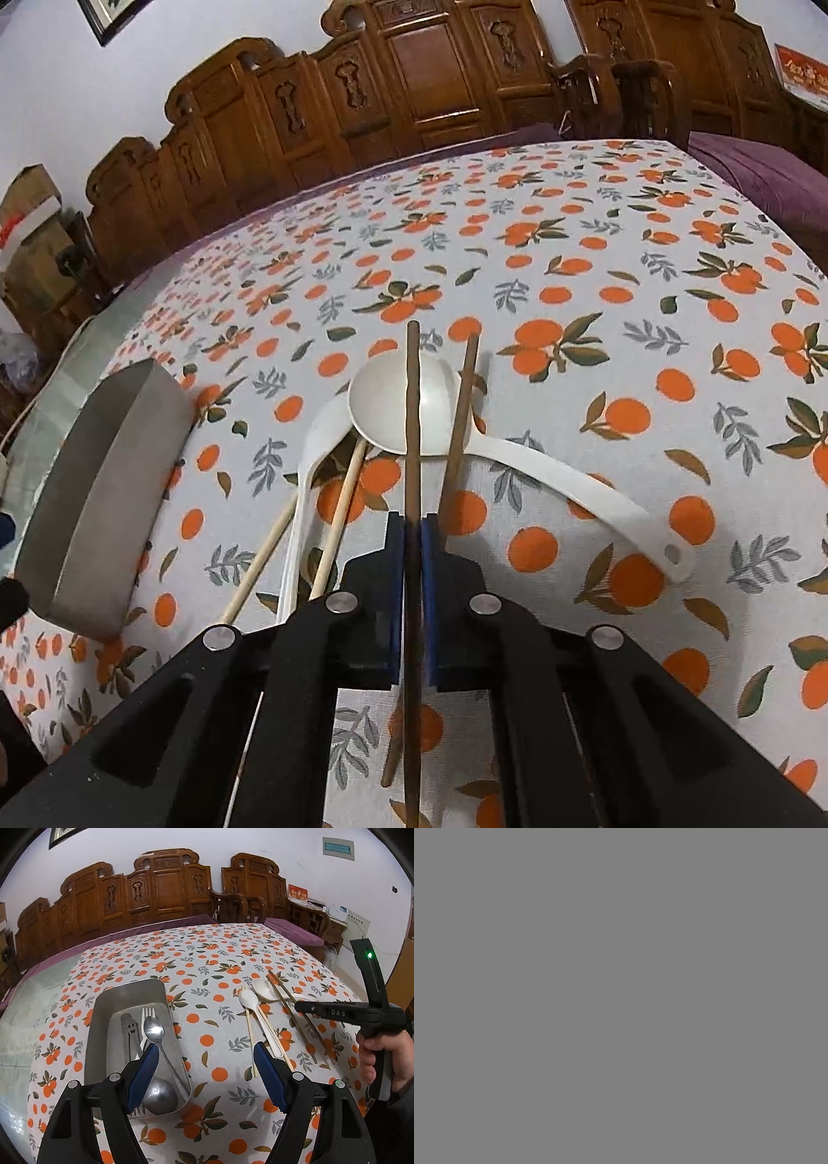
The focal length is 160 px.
From the camera's viewpoint, the farther of the ladle seen at (159, 1097) and the metal tray seen at (104, 1009) is the metal tray.
The z-distance from the camera to the metal spoon seen at (154, 1030) is 22.5 cm.
The distance separating the ladle seen at (159, 1097) and the metal tray seen at (104, 1009) is roughly 17.7 cm.
A straight line from the smiley-face utensil seen at (130, 1028) to the metal spoon seen at (154, 1030) would be 5.1 cm long.
The smiley-face utensil seen at (130, 1028) appears at a camera distance of 24.1 cm.
In terms of distance to the camera, between the surface at (164, 1091) and the surface at (182, 959) the larger belongs to the surface at (182, 959).
